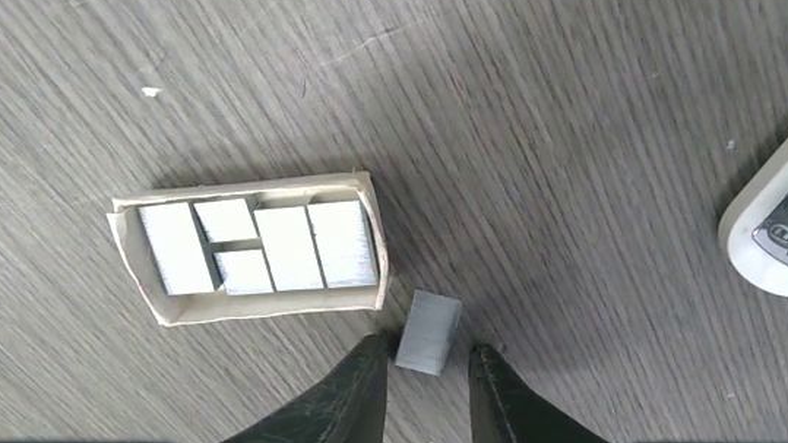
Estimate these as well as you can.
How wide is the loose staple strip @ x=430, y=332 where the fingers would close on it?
Around 1.3 centimeters across.
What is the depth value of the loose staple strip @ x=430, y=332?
Its depth is about 14.8 centimeters.
